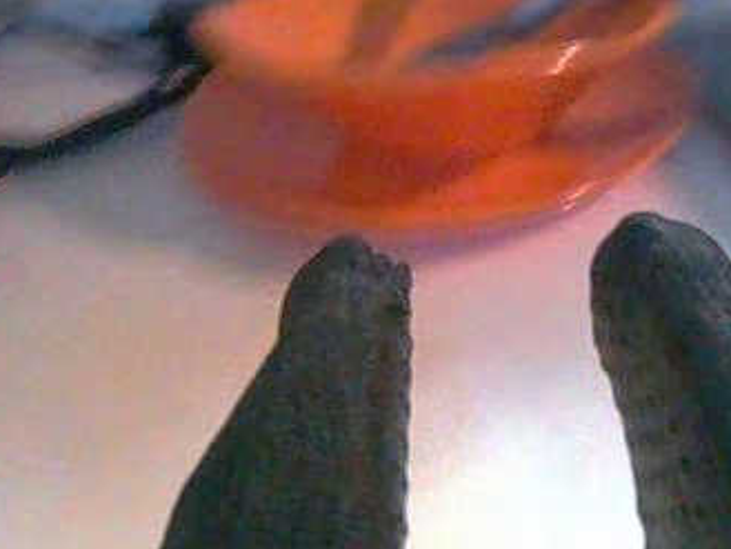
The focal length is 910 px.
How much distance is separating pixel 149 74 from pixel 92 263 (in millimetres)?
197

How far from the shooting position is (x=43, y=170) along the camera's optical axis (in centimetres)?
41.5

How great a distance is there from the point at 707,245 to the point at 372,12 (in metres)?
0.372

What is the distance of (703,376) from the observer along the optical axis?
0.235 ft

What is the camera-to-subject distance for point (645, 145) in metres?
0.357

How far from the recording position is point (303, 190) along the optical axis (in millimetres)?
347

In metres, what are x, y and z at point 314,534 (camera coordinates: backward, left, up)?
(-0.062, 0.003, -0.017)

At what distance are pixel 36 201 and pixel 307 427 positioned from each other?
35.0 cm

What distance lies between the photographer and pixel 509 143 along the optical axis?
1.172 feet

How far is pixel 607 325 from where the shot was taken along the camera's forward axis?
0.325 feet

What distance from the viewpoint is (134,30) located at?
536mm

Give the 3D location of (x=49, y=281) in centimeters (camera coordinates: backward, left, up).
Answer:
(-33.4, 11.3, -0.2)

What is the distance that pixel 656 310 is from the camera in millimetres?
84

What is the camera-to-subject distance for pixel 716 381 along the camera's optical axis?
7.0 centimetres

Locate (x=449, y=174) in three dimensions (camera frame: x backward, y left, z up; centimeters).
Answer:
(-35.6, -3.4, 4.0)
